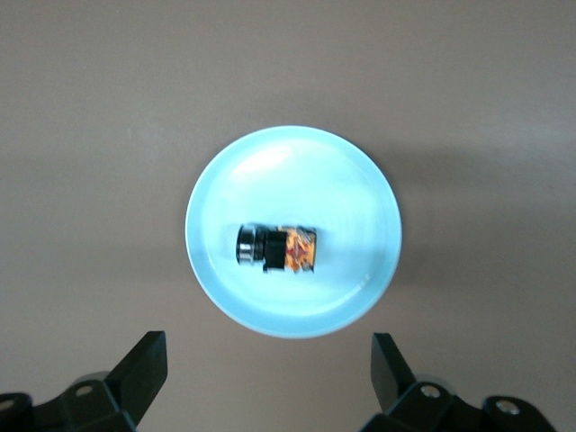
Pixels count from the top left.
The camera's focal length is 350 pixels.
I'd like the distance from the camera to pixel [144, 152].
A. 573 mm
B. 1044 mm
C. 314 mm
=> C
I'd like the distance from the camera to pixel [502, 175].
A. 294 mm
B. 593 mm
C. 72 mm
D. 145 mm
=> A
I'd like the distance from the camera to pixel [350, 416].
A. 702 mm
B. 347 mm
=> B
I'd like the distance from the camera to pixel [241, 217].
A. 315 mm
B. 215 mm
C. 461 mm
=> A
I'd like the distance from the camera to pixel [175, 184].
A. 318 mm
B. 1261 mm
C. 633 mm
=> A
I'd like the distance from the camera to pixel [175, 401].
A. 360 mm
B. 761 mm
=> A
